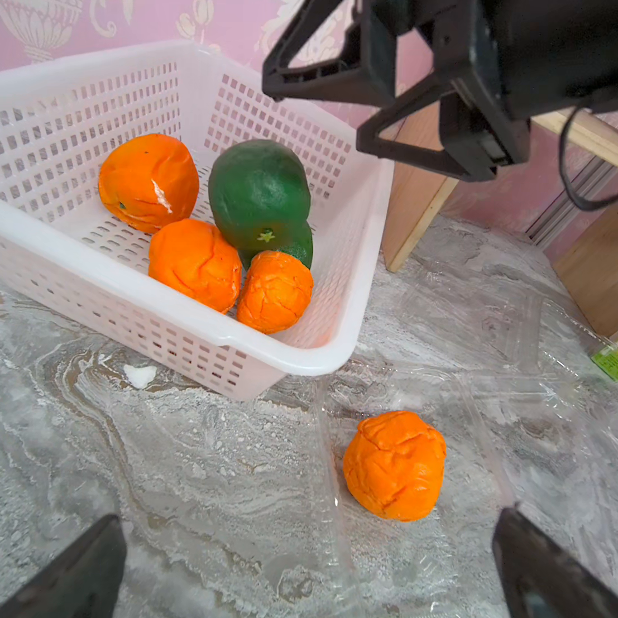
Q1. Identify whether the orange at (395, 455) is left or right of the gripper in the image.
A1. Going by the photo, right.

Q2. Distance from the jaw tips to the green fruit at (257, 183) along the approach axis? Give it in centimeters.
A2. Something like 19.5 centimeters.

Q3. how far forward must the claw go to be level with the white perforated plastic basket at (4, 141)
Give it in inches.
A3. It's 7.9 inches.

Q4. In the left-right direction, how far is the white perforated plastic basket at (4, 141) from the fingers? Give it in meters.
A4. 0.197 meters left, roughly.

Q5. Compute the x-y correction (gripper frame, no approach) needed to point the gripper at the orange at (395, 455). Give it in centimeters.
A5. To line the gripper up with the orange at (395, 455) in its own frame, it should move 5.2 centimeters right and 8.8 centimeters down.

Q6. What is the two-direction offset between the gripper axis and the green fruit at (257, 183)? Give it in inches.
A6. It's 1.4 inches left and 1.9 inches up in the gripper's frame.

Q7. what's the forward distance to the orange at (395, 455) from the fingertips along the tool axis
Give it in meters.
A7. That'd be 0.108 meters.

